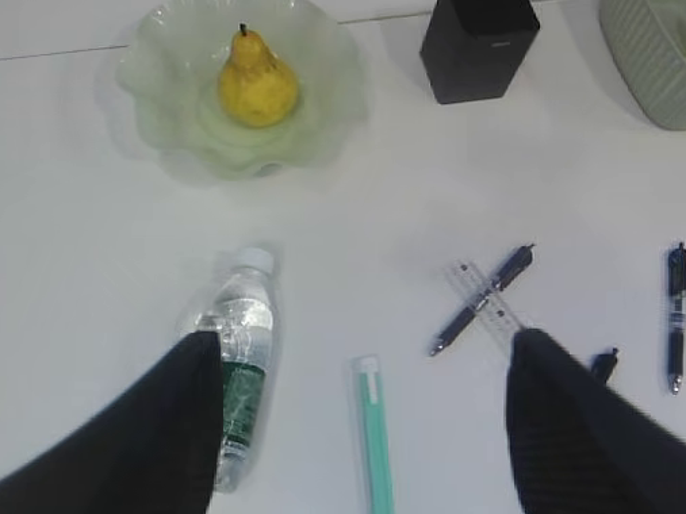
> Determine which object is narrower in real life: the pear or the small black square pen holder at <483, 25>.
The pear.
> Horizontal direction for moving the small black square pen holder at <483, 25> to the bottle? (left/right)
Left.
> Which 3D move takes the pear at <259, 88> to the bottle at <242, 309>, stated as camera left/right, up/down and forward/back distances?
Left: 0.0 in, down: 7.1 in, back: 3.2 in.
